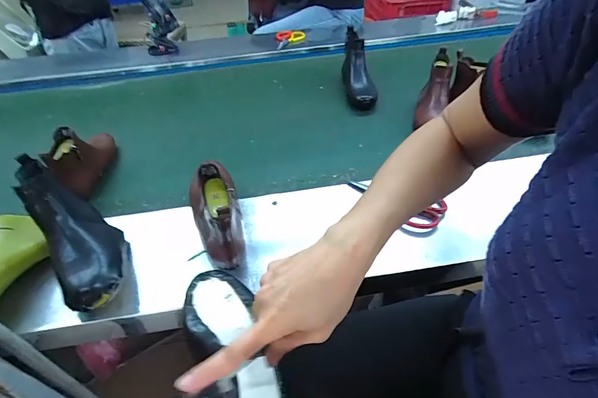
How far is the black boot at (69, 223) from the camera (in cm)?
55.5
